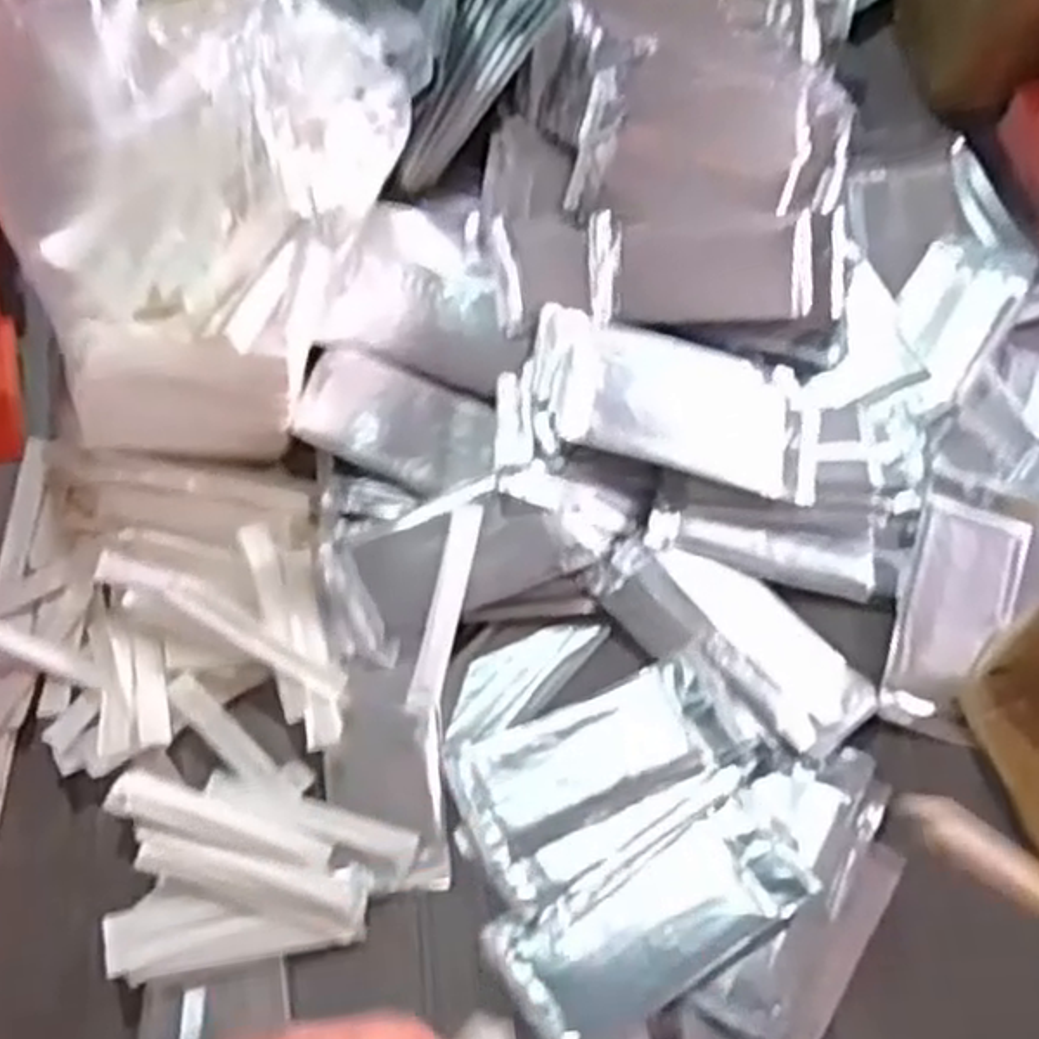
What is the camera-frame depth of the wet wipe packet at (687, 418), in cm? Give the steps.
Opposite edges: (527, 376), (813, 454)
True span across the view ≈ 13.5 cm
Span in pixels = √((813 − 527)² + (454 − 376)²) = 296 px
Focal length ≈ 1180 px
Distance from the camera = focal length × true span ÷ span in pixels = 1180 × 13.5 ÷ 296 = 53.8 cm
